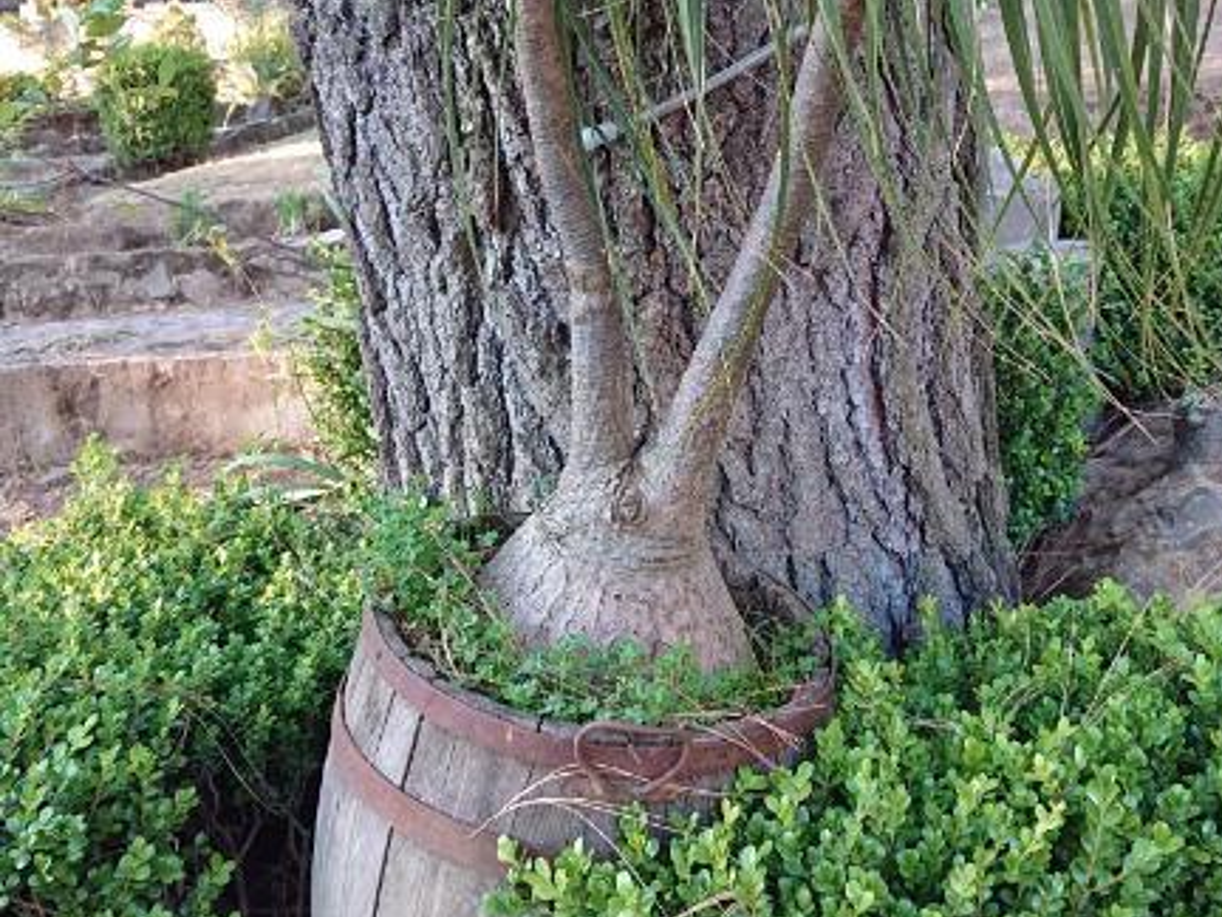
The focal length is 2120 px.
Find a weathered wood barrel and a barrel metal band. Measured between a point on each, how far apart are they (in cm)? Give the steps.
Weathered wood barrel: at (451, 867), depth ≈ 262.3 cm
Barrel metal band: at (586, 742), depth ≈ 258.7 cm
Offset in the image plane ≈ 23.4 cm
Depth offset = 262.3 − 258.7 = 3.6 cm
Straight-line distance = √(offset in the image plane² + depth offset²) = √(23.4² + 3.6²) = 23.7 cm
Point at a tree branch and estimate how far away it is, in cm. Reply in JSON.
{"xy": [564, 140], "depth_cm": 266.5}
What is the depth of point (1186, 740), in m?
2.780
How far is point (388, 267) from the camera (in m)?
3.335
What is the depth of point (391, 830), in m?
2.688
